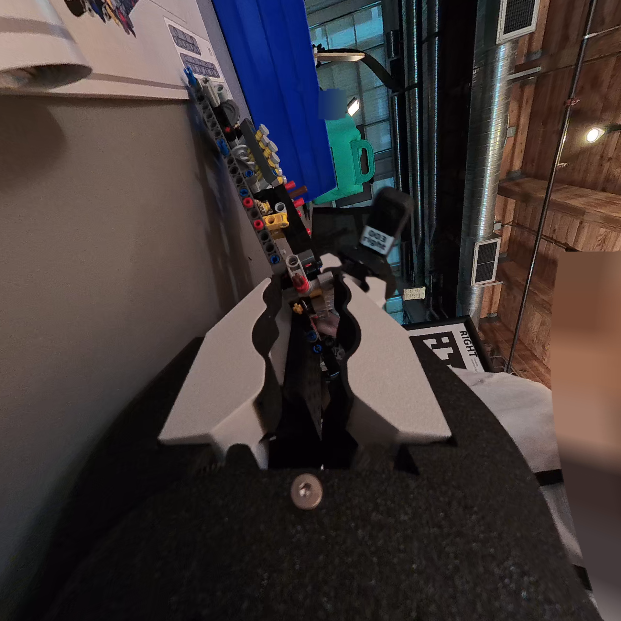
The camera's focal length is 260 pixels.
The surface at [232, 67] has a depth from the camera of 33.3cm.
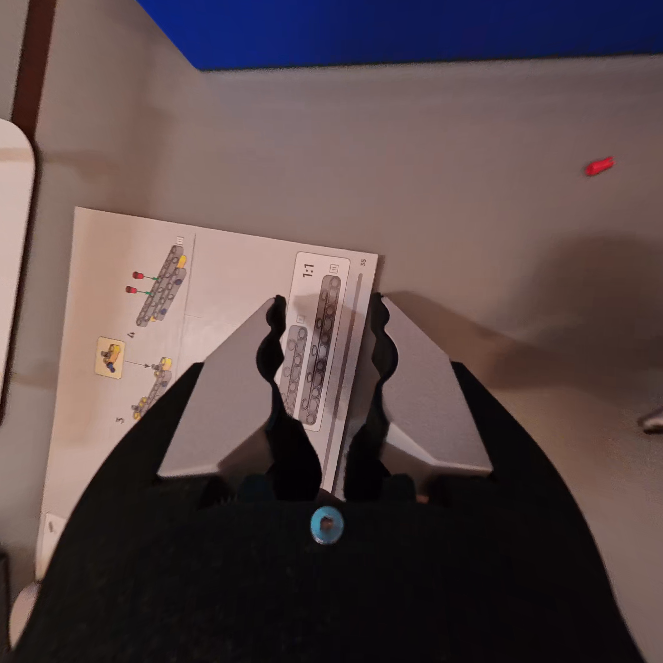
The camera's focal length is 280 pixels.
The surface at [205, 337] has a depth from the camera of 17.1cm.
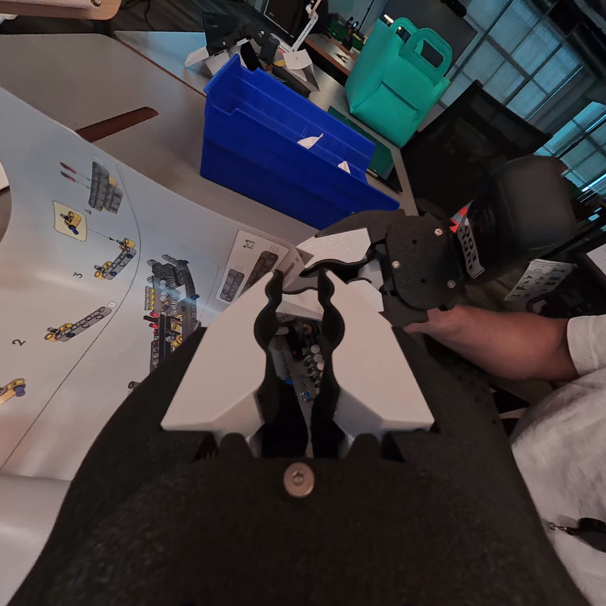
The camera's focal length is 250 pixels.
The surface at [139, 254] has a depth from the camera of 19.3cm.
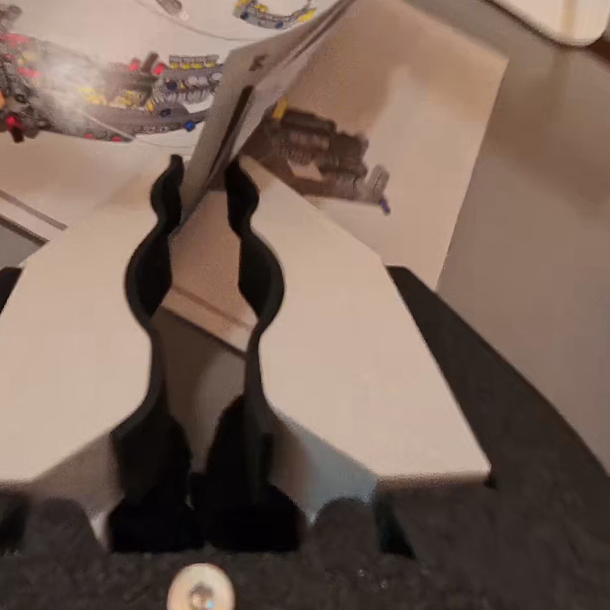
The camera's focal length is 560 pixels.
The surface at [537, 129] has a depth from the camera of 28.3cm.
